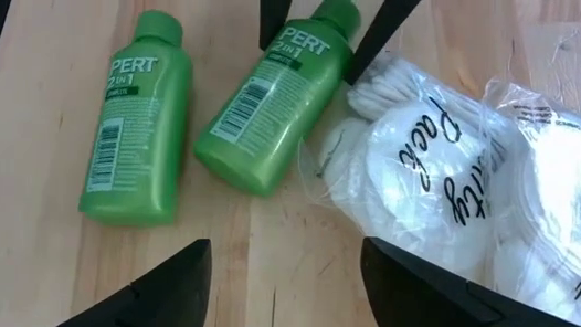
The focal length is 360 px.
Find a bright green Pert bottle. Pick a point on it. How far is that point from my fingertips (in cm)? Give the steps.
Where the fingertips would meet: at (295, 257), depth: about 10.9 cm
Bright green Pert bottle: at (247, 143), depth: about 14.0 cm
Ahead = object depth - fingertip depth = 14.0 - 10.9 = 3.1 cm
Right of the fingertips: about -1.5 cm
Down from the fingertips: about -3.9 cm
Distance = sqrt(ahead^2 + right^2 + down^2) = sqrt(3.1^2 + (-1.5)^2 + (-3.9)^2) = 5.2 cm
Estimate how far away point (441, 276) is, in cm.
7.7
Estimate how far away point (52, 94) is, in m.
0.180
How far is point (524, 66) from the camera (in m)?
0.175
